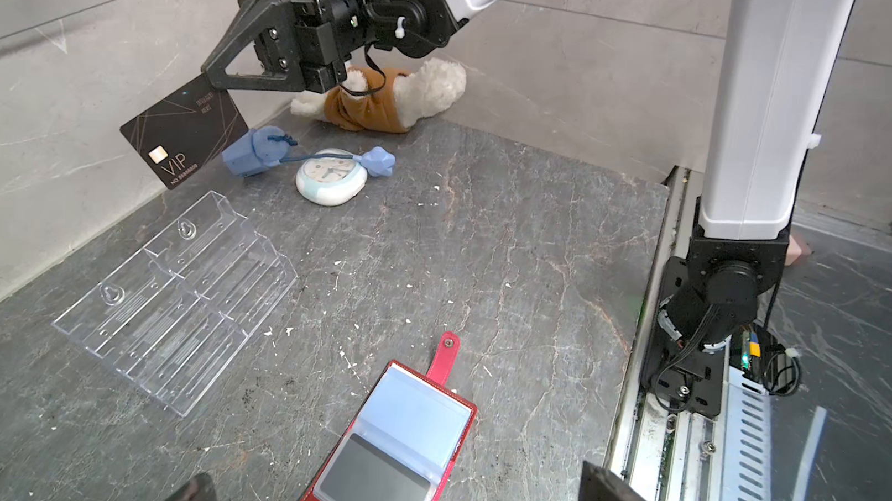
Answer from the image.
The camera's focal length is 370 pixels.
Q1. With an aperture of 22 centimeters, is the gripper wide enough for the small white clock near (330,179)? Reply YES or NO.
A1. YES.

Q2. With the wrist camera held in place, toward which side should the black VIP card near (183,131) be moved to centre it horizontally in the image?
A2. right

Q3. For the small white clock near (330,179), the stationary target, which direction must the black VIP card near (183,131) be moved horizontally in the image?
A3. right

Q4. Seen from the camera, does the black VIP card near (183,131) appear farther or closer than the small white clock near (330,179)?
A4. closer

